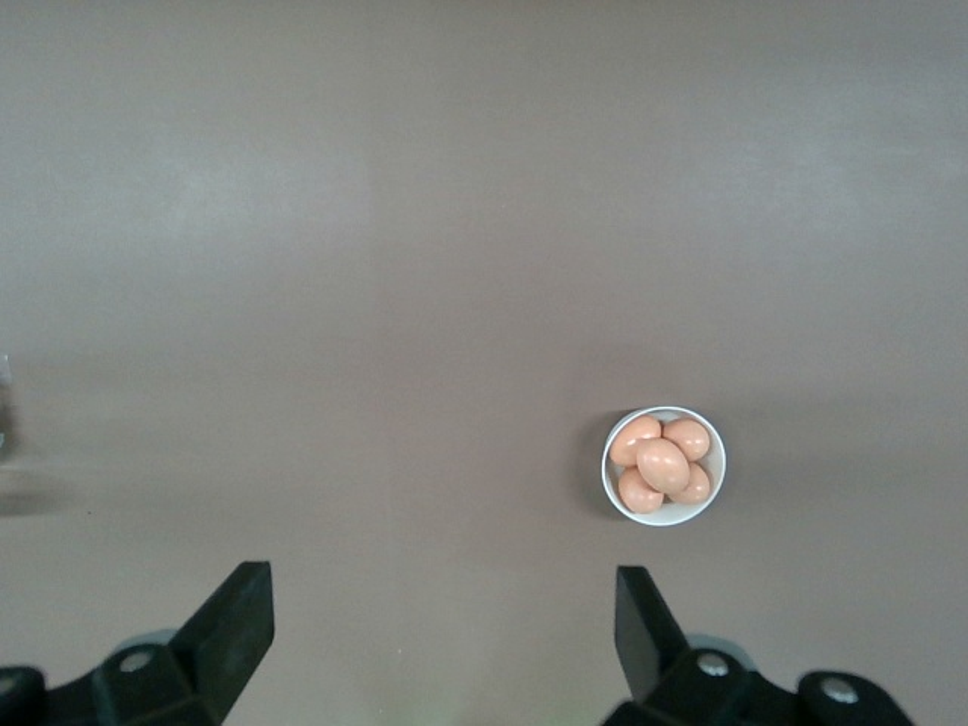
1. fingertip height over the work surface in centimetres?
To bring its tips level with the work surface, the hand must descend 42.5 cm.
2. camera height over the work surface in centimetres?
The camera is 57.7 cm above the work surface.
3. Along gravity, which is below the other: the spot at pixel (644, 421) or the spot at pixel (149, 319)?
Of the spot at pixel (644, 421) and the spot at pixel (149, 319), the spot at pixel (149, 319) is lower.
